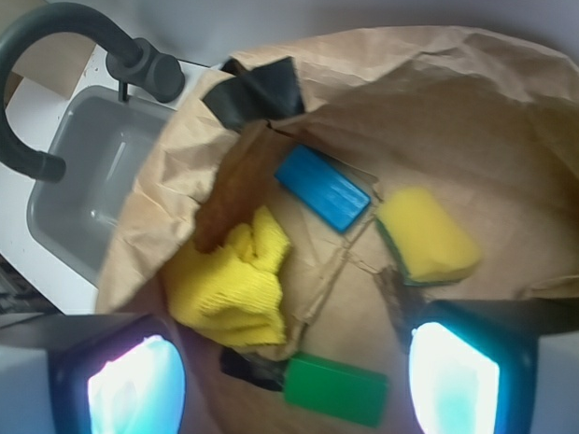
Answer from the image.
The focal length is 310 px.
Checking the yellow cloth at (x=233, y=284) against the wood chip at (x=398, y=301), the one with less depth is the yellow cloth.
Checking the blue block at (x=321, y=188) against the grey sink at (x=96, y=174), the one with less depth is the blue block.
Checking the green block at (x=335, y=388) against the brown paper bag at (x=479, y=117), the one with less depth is the brown paper bag.
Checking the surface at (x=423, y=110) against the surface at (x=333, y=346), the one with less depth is the surface at (x=423, y=110).
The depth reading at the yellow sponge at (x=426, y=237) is 17 cm.
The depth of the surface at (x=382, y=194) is 20 cm.
